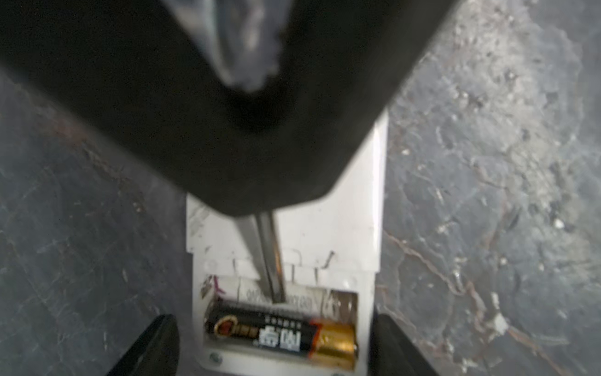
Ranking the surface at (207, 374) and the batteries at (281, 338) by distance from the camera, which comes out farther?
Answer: The surface at (207, 374).
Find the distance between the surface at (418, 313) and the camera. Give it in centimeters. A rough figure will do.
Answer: 10 centimeters.
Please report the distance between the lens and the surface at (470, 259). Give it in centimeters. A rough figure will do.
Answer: 10 centimeters.
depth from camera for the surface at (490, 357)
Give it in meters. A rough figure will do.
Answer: 0.10 meters.
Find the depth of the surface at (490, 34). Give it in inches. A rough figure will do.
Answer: 4 inches.
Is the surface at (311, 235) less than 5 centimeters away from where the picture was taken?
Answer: No.
